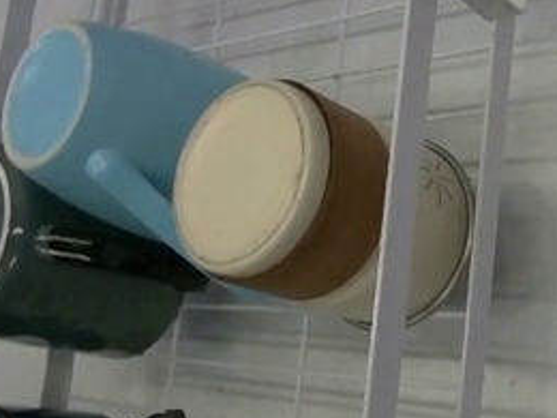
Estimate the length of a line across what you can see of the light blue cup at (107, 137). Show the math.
True size ~ 6.9 cm
Opposite edges: (84, 209), (142, 34)
Size in pixels = sqrt((142 - 84)**2 + (209 - 34)**2) = 184 px
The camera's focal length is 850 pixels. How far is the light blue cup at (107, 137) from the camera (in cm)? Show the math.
Distance from the camera = focal length * true size / size in pixels = 850 * 6.9 / 184 = 31.9 cm
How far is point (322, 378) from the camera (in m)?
0.402
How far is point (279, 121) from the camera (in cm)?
25.6
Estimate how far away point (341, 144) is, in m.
0.257
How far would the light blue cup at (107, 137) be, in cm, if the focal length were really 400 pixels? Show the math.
Distance from the camera = focal length * true size / size in pixels = 400 * 6.9 / 184 = 15.0 cm
